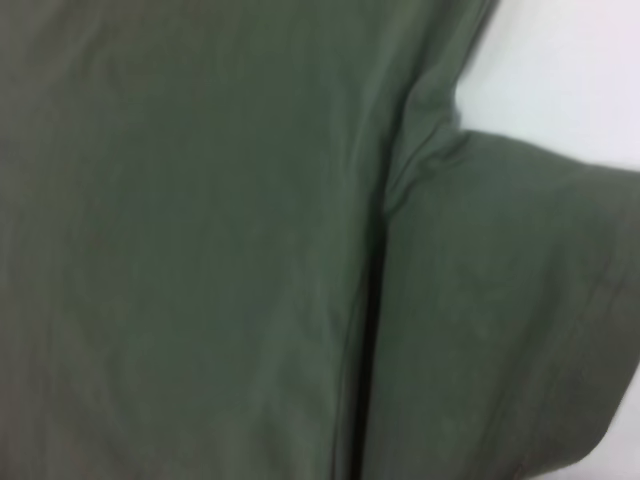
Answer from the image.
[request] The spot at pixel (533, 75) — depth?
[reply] 22.1 cm
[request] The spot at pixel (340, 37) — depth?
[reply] 26.2 cm
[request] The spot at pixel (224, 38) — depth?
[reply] 29.6 cm
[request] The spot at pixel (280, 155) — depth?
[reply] 26.6 cm
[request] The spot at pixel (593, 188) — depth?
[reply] 20.2 cm
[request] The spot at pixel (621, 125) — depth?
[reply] 20.4 cm
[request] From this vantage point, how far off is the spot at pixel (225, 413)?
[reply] 25.0 cm
